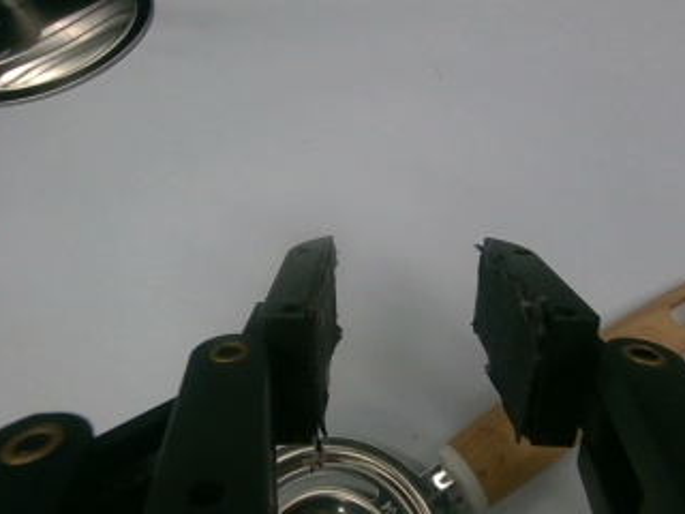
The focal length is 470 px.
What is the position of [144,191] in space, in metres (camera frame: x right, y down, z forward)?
(-0.094, -0.031, 0.224)

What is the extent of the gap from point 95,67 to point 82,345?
0.173m

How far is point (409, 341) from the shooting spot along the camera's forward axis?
0.176 metres

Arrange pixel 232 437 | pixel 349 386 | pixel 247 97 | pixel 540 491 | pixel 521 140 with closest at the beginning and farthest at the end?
pixel 232 437 → pixel 540 491 → pixel 349 386 → pixel 521 140 → pixel 247 97

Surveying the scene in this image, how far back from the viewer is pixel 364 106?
0.800 ft

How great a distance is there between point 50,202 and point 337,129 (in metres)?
0.142

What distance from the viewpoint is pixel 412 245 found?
19.7cm

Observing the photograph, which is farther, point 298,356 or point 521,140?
point 521,140

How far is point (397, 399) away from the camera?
0.165 m

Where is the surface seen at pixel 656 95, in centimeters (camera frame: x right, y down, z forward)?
(16.2, -8.4, 23.2)

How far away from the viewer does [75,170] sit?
0.236m

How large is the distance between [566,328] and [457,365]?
10.4 centimetres

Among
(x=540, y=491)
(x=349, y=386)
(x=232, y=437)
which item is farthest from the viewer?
(x=349, y=386)

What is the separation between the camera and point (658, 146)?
215 mm

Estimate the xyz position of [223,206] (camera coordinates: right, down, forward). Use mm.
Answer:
(-54, -23, 216)

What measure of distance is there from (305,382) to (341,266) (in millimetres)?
119

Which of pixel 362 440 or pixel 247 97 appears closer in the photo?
pixel 362 440

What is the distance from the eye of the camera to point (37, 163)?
0.240 m

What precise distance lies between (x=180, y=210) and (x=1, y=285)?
0.080 m

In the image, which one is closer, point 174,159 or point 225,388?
point 225,388

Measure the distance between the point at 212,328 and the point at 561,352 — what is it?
142mm

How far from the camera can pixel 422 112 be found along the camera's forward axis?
0.782 feet

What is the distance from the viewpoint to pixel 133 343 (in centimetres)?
18.5
